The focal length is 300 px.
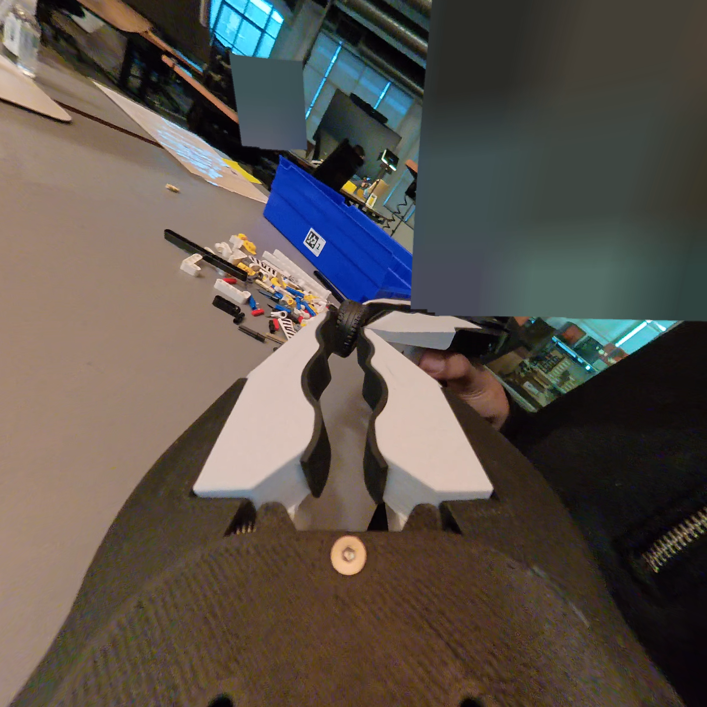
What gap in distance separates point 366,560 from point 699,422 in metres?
0.141

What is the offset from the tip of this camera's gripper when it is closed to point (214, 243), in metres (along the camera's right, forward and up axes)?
(-0.164, 0.197, 0.115)

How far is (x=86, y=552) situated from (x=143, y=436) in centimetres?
5.0

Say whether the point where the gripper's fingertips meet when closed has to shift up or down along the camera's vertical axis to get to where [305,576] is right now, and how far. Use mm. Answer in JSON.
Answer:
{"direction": "down", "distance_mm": 50}

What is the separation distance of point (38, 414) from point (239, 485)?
0.125 m

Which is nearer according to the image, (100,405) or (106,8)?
(100,405)

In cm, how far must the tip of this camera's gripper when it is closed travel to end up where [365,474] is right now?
11.2

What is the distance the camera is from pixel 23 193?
0.220m

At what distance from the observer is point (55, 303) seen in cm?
16.9

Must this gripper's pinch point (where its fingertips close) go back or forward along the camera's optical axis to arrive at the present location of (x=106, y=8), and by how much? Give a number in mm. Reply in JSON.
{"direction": "forward", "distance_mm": 151}

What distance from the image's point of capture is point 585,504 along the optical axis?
0.409ft

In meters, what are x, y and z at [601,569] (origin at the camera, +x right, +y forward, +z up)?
(0.089, 0.107, -0.078)

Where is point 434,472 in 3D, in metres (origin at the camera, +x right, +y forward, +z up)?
(0.019, 0.068, -0.027)

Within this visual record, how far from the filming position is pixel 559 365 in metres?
4.697

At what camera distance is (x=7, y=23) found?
1.176 ft

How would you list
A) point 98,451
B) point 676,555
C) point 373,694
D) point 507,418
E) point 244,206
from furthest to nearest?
point 244,206 → point 507,418 → point 98,451 → point 676,555 → point 373,694

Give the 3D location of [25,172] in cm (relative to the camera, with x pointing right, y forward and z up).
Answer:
(-26.3, 23.8, 14.6)

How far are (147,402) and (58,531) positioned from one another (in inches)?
2.58

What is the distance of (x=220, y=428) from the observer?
0.078 metres

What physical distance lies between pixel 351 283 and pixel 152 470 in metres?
0.435

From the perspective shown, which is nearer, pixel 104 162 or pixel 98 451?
pixel 98 451

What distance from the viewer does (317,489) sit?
7.3 centimetres

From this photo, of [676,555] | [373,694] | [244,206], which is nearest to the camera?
[373,694]

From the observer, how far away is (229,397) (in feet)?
0.291

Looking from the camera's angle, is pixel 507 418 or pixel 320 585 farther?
pixel 507 418

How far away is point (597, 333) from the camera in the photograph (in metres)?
4.720

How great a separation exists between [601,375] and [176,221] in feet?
1.333
